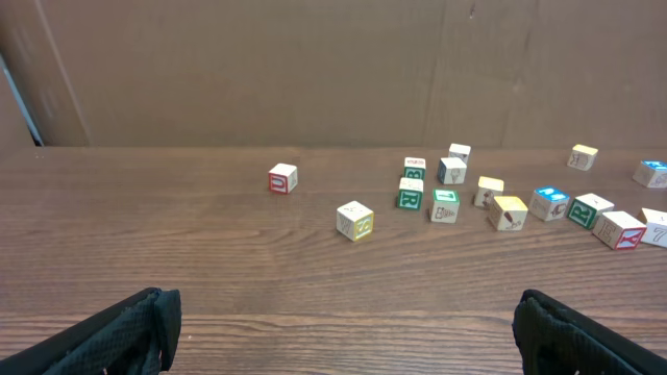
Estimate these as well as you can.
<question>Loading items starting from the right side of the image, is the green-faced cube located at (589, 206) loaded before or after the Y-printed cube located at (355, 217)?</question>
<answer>Before.</answer>
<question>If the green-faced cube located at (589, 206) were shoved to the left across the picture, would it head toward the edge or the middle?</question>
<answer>The middle.</answer>
